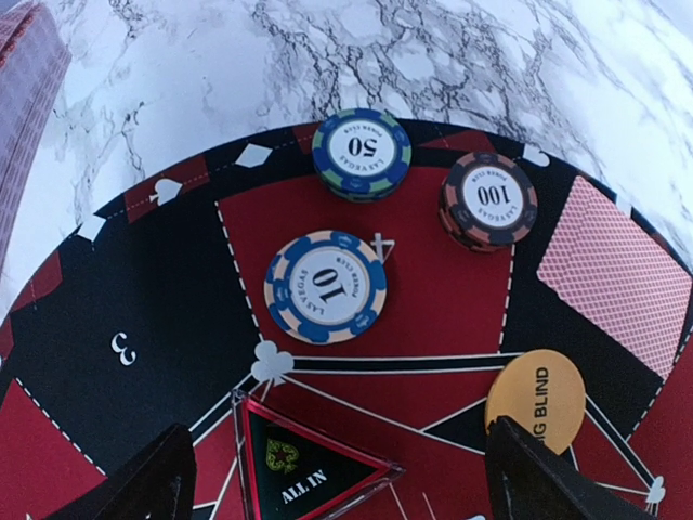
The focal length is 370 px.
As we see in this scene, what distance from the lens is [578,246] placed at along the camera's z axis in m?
0.150

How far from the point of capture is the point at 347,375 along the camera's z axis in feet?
0.444

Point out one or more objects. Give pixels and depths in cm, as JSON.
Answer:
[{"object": "red-backed card", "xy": [617, 271], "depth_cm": 14.8}]

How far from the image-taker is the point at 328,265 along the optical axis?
0.434 ft

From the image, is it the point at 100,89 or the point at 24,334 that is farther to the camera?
the point at 100,89

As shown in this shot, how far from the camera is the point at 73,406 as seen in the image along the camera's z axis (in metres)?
0.127

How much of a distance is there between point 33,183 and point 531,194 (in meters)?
0.250

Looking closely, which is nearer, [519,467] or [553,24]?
[519,467]

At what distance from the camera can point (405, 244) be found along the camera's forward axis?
14.9cm

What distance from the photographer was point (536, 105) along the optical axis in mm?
174

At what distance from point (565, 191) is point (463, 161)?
0.209ft

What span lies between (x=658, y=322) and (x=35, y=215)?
1.087 feet

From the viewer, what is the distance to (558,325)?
0.141 metres

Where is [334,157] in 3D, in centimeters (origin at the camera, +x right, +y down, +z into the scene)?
(-0.1, -3.9, 14.3)

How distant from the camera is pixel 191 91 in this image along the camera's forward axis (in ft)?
0.562

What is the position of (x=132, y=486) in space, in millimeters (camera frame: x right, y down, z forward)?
(-43, 48, 60)

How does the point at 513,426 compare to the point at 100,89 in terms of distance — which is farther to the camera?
the point at 100,89

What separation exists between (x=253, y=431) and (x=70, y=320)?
3.82 inches
